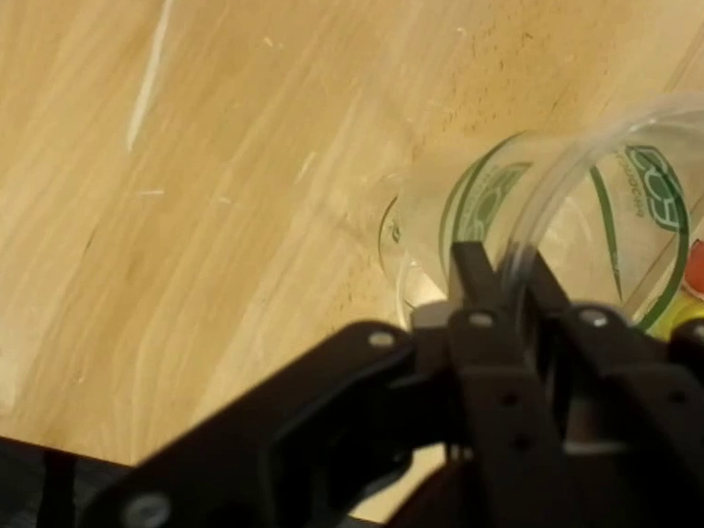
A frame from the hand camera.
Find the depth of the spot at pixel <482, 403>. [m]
0.094 meters
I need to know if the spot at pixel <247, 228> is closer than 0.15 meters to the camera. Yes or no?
No
